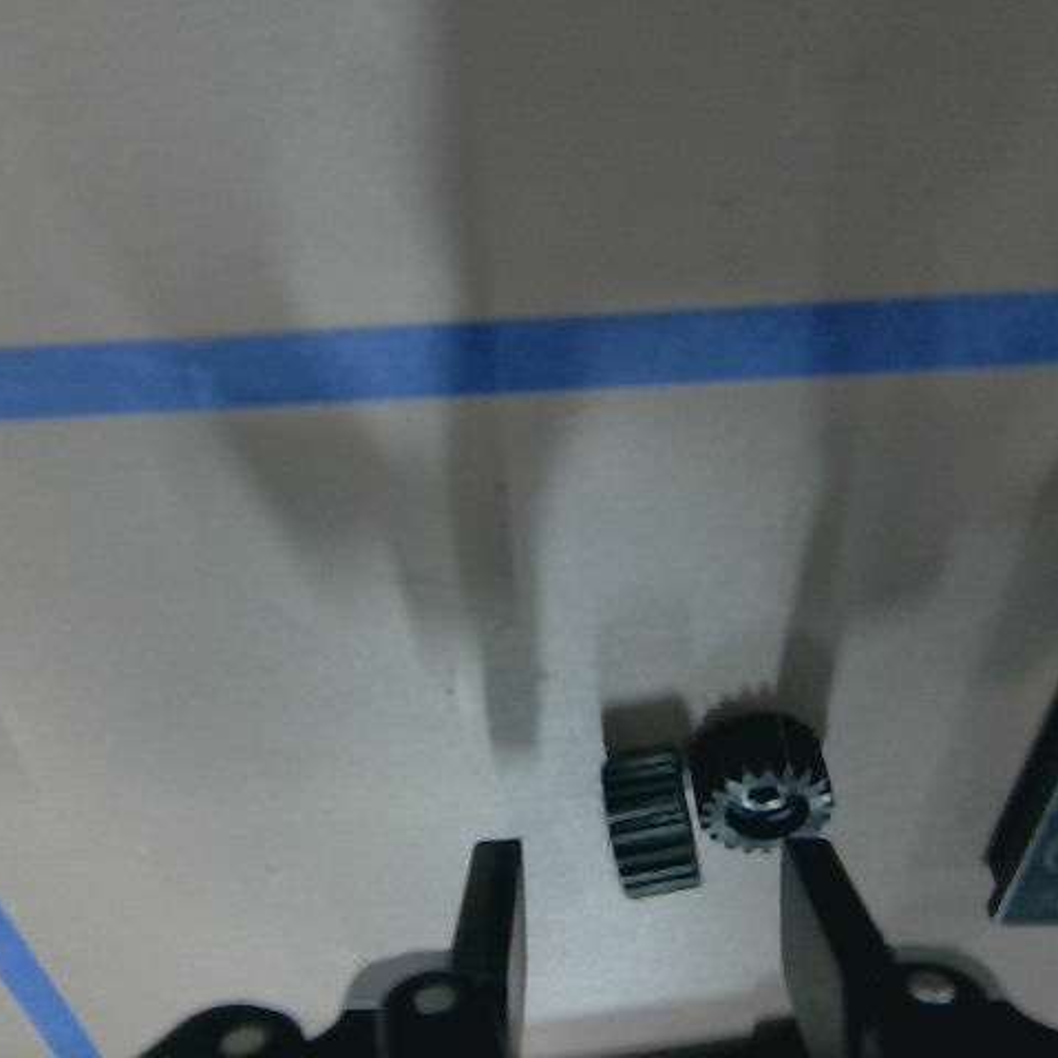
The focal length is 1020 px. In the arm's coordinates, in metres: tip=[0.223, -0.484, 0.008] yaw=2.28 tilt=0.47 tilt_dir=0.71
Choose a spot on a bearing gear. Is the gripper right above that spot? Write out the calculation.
Bearing gear: at (725, 800)
Going straight down, the gripper lands at: (648, 867)
Error right in the picture ≈ 0.012 m
Error up in the picture ≈ 0.014 m
Picture right, in the arm's axes = (cos(yaw), sin(yaw)) = (cos(2.28), sin(2.28)) = (-0.651, 0.759)
Picture up, in the arm's axes = (-sin(yaw), cos(yaw)) = (-0.759, -0.651)
Move = error right × picture right + error up × picture up = 0.012 × (-0.651, 0.759) + 0.014 × (-0.759, -0.651) = (-0.018, 0.000) m
New position = tip + move = (0.223, -0.484) + (-0.018, 0.000) = (0.205, -0.484) m
Distance to move = √((-0.018)² + 0.000²) = 0.018 m
Lined up (within 0.02 m)? 0.018 < 0.02, so yes
